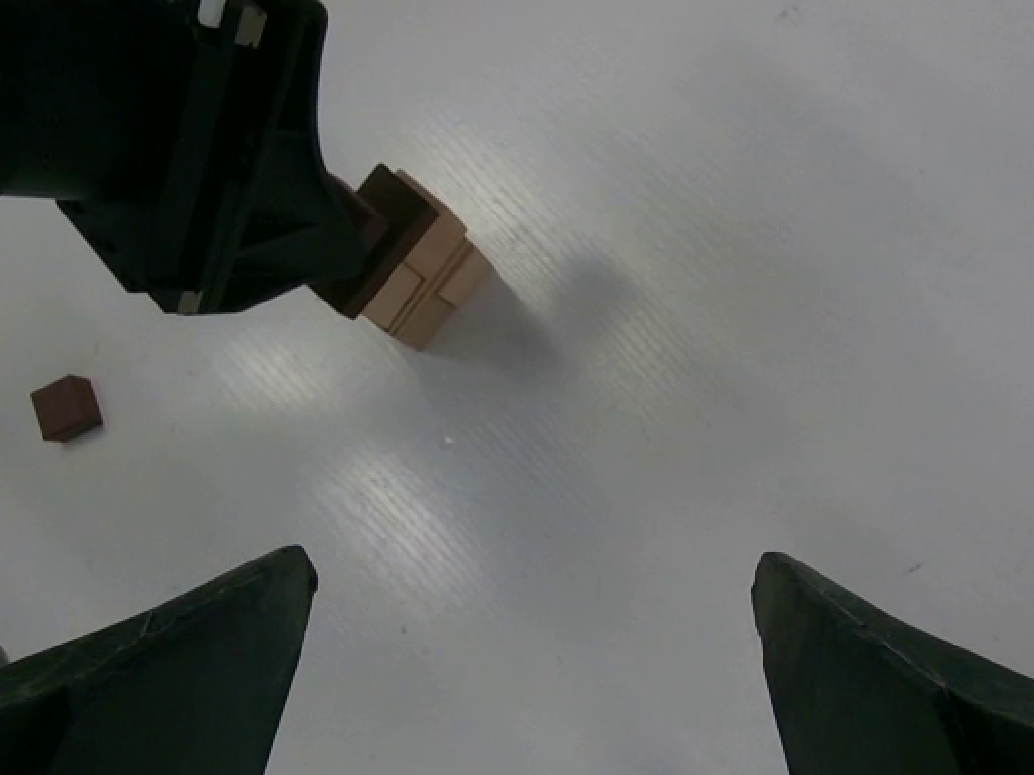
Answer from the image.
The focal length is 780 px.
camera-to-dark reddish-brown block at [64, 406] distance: 44 cm
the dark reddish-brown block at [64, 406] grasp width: 3 cm
